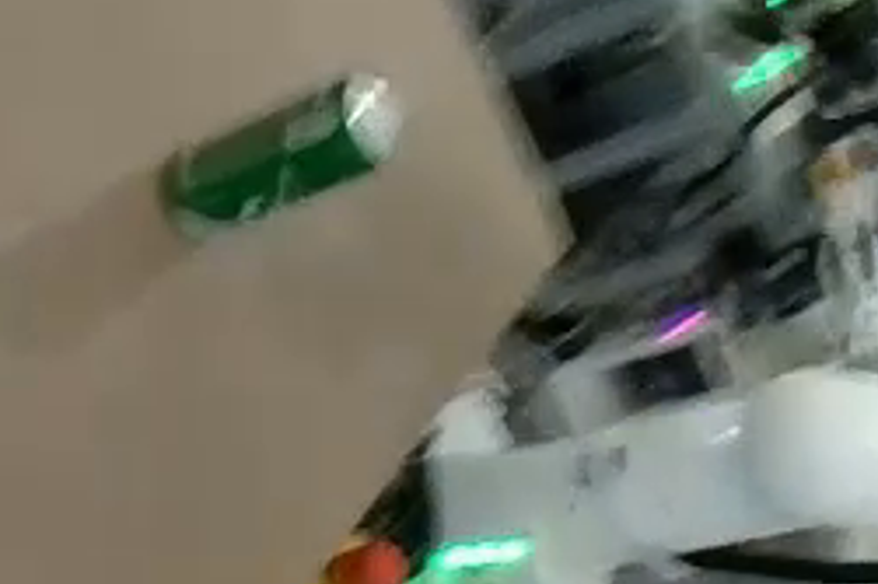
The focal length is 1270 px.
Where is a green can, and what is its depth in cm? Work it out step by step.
Position in the image: (323, 141)
Edge pixels: (266, 116), (301, 196)
Apparent size = sqrt((301 - 266)^2 + (196 - 116)^2) = 87 px
Real size ≈ 4.6 cm
Depth = focal length * real size / apparent size = 1270 * 4.6 / 87 = 67.1 cm
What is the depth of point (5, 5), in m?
0.626
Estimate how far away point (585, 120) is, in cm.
294.0
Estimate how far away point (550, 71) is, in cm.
298.0
